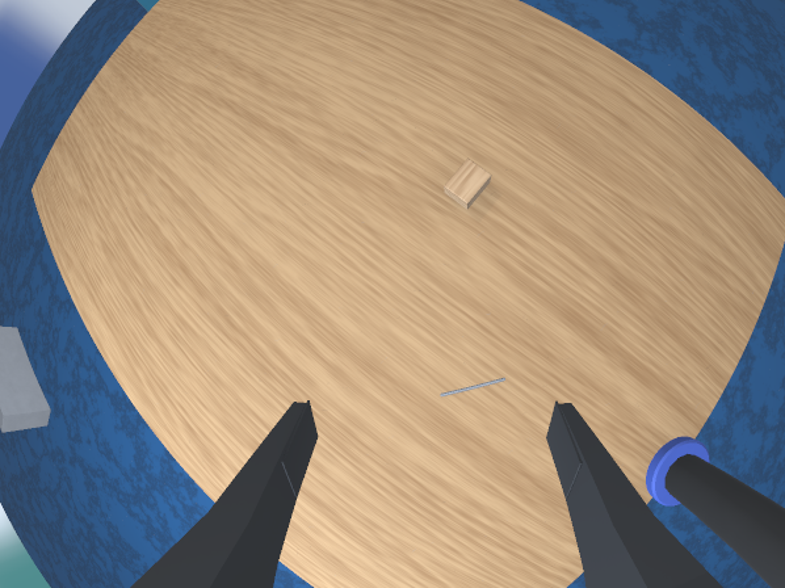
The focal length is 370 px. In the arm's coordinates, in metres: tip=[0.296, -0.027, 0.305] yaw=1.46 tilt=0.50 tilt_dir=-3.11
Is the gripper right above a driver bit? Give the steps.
Driver bit: at (471, 387)
Where the gripper would land: (452, 353)
Error right in the picture ≈ 0.021 m
Error up in the picture ≈ -0.037 m
Picture right, in the arm's axes = (cos(yaw), sin(yaw)) = (cos(1.46), sin(1.46)) = (0.111, 0.994)
Picture up, in the arm's axes = (-sin(yaw), cos(yaw)) = (-0.994, 0.111)
Move = error right · picture right + error up · picture up = 0.021 · (0.111, 0.994) + (-0.037) · (-0.994, 0.111) = (0.039, 0.017) m
Goal = tip + move = (0.296, -0.027) + (0.039, 0.017) = (0.335, -0.010) m
Length of the move = √(0.039² + 0.017²) = 0.043 m
Lined up (within 0.02 m)? 0.043 ≥ 0.02, so no
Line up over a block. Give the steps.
Block: at (467, 184)
Where the gripper would land: (452, 353)
Error right in the picture ≈ 0.019 m
Error up in the picture ≈ 0.181 m
Picture right, in the arm's axes = (cos(yaw), sin(yaw)) = (cos(1.46), sin(1.46)) = (0.111, 0.994)
Picture up, in the arm's axes = (-sin(yaw), cos(yaw)) = (-0.994, 0.111)
Move = error right · picture right + error up · picture up = 0.019 · (0.111, 0.994) + 0.181 · (-0.994, 0.111) = (-0.178, 0.039) m
Goal = tip + move = (0.296, -0.027) + (-0.178, 0.039) = (0.118, 0.012) m
Length of the move = √((-0.178)² + 0.039²) = 0.182 m
Already lined up (within 0.02 m)? 0.182 ≥ 0.02, so no
